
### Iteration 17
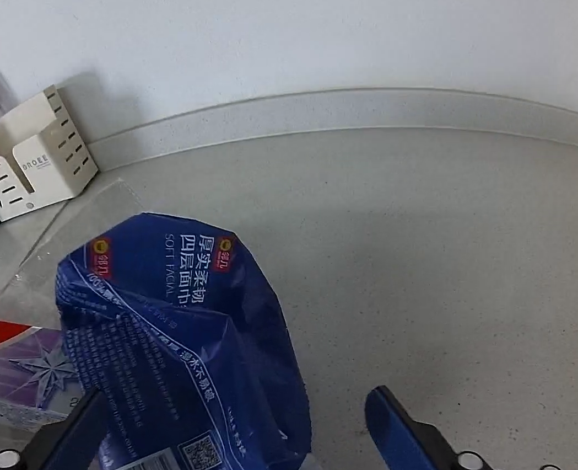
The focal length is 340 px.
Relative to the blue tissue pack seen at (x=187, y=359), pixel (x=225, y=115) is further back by 31.7 centimetres.

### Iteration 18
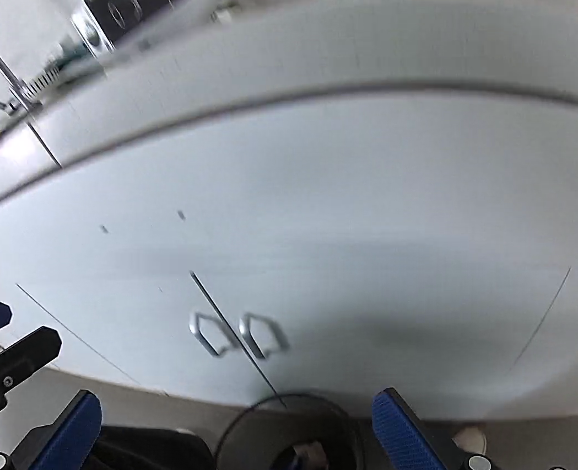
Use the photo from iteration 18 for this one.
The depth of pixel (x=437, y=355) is 39.9 centimetres.
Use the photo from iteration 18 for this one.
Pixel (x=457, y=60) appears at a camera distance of 14.3 centimetres.
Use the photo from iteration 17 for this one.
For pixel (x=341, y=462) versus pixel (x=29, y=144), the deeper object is pixel (x=29, y=144).
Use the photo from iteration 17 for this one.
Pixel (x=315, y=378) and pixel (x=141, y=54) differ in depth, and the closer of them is pixel (x=315, y=378).
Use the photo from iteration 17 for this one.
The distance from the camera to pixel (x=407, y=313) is 20.4 centimetres.
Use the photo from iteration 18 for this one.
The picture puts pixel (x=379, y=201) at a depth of 22.8 centimetres.
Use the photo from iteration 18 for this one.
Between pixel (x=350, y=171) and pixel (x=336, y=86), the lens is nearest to pixel (x=336, y=86).
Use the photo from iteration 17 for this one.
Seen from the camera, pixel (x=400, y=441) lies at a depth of 7.8 centimetres.
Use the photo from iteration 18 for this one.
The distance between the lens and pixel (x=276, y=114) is 18.9 centimetres.
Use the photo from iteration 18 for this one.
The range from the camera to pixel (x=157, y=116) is 19.6 centimetres.
